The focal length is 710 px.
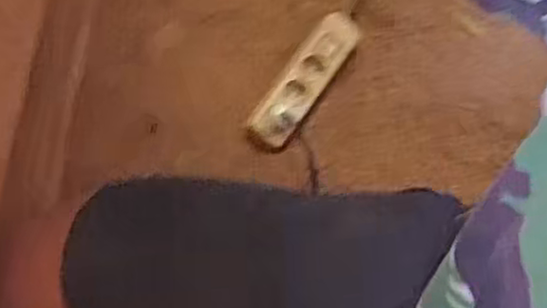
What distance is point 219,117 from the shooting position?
0.972 m

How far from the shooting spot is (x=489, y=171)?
931 mm

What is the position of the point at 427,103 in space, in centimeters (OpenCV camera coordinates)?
(20.9, -6.9, 96.8)

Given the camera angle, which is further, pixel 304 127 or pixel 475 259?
pixel 304 127

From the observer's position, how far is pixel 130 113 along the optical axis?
92.1cm

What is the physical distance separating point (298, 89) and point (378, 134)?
0.124m

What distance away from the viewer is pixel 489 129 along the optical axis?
944 mm

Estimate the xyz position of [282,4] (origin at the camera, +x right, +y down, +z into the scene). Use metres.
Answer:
(0.013, -0.222, 1.053)

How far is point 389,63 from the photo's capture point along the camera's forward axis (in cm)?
98.5

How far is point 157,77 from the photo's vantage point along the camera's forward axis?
0.949 m

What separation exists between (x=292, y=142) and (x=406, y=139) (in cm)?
15.4

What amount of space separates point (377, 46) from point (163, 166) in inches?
13.50

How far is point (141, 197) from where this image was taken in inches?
23.54

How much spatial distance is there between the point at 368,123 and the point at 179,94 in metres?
0.261

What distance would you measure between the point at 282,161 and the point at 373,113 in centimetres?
14.2

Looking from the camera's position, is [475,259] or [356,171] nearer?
[475,259]

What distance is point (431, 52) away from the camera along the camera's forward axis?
0.978 metres

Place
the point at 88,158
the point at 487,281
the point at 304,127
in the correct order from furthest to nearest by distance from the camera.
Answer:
1. the point at 304,127
2. the point at 88,158
3. the point at 487,281

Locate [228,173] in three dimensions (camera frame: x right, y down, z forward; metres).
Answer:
(-0.060, 0.026, 0.951)

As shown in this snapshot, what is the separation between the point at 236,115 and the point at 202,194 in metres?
0.381

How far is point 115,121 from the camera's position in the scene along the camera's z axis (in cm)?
90.8

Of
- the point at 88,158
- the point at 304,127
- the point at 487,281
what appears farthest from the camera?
the point at 304,127

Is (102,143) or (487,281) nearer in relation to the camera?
(487,281)
